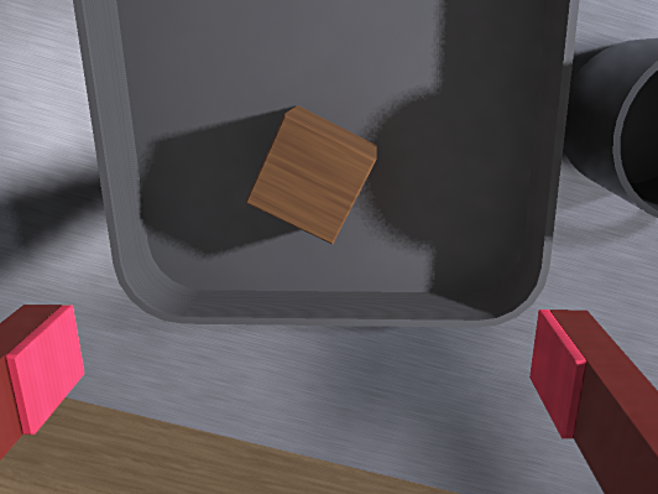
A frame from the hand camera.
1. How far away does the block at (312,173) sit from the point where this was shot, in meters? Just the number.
0.279
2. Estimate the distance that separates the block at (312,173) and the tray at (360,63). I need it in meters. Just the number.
0.075
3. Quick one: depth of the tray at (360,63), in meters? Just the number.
0.307
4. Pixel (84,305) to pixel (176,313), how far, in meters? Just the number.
0.086
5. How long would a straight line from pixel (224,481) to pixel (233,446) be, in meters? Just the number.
0.110
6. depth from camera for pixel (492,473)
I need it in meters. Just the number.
0.391
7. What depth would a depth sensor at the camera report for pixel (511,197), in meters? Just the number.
0.324
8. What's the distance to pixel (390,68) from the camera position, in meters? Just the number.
0.307
